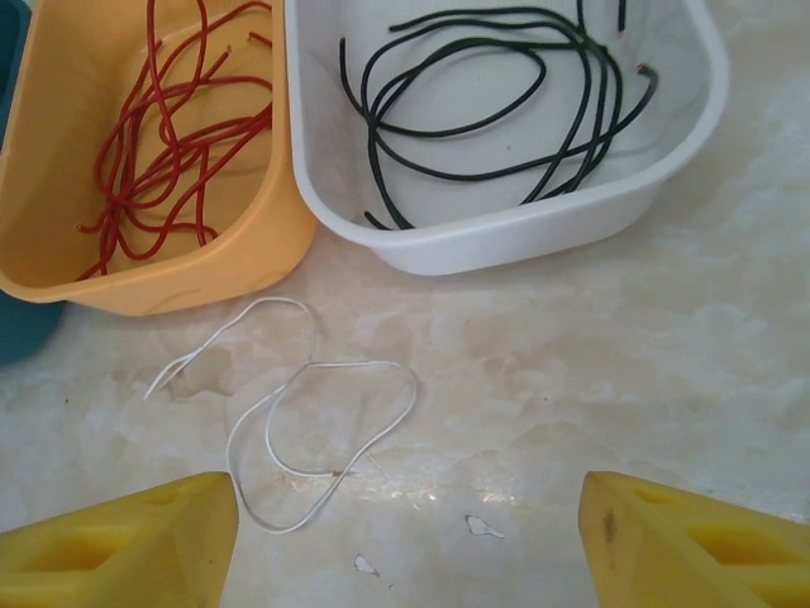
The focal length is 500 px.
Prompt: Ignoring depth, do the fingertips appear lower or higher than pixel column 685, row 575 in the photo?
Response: Higher

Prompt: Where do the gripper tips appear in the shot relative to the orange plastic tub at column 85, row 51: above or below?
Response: Below

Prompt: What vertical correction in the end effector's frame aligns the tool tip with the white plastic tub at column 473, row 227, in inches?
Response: Up by 0.9 inches

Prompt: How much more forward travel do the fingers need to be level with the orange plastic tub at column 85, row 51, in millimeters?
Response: 291 millimeters

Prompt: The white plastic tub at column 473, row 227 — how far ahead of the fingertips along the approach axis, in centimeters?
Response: 9.9 centimeters

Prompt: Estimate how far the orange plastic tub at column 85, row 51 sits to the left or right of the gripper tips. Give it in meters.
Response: Left by 0.206 meters

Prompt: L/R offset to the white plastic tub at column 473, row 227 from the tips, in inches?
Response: Right by 0.9 inches

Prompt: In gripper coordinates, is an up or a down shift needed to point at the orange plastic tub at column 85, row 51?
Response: Up

